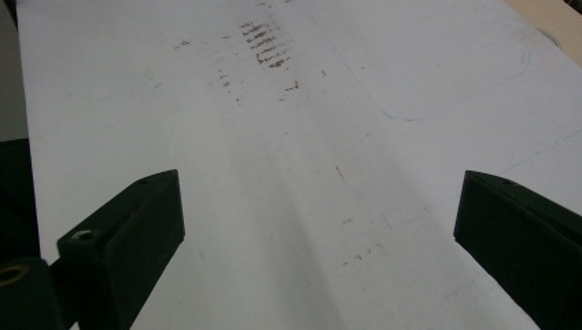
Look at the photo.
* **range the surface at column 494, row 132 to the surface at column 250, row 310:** 9.8 inches
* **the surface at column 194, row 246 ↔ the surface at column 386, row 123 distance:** 7.5 inches
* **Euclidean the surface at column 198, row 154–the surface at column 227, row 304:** 4.8 inches
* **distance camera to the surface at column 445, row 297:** 8.1 inches
